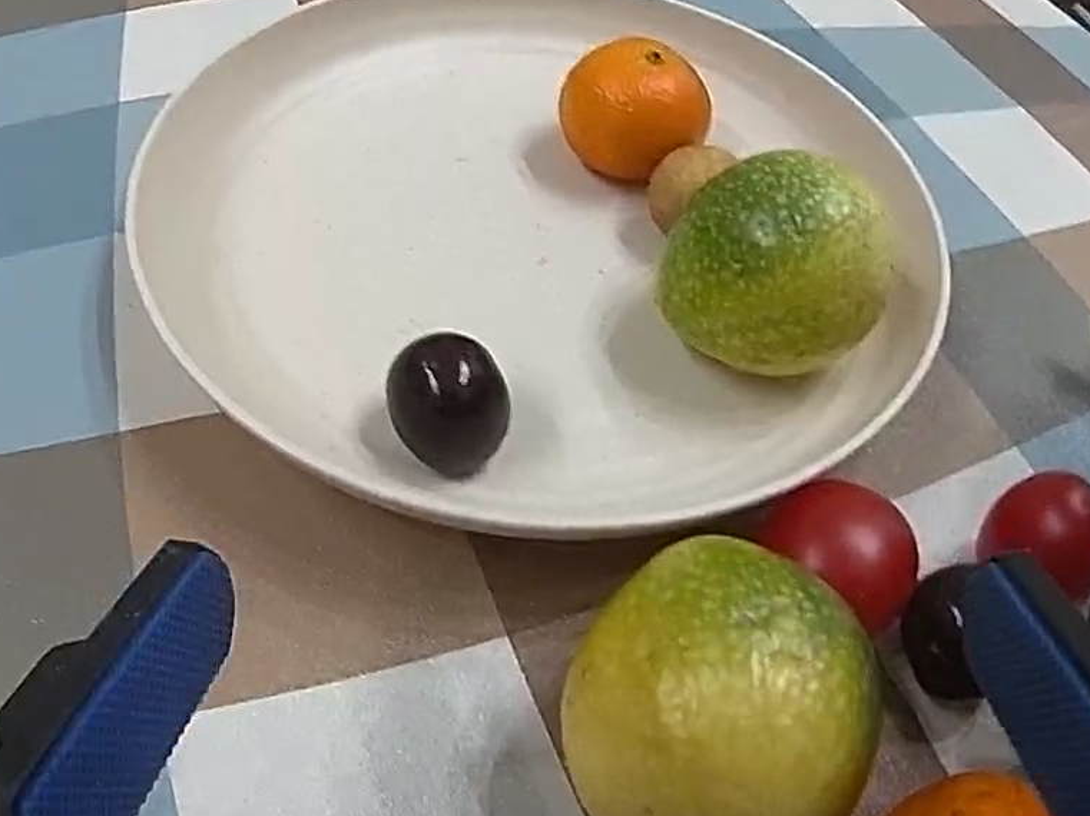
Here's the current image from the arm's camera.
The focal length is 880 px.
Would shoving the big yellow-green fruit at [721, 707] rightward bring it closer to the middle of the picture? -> No
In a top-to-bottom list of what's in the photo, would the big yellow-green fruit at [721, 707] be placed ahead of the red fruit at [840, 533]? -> No
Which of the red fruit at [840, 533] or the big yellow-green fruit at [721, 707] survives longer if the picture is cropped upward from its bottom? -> The red fruit
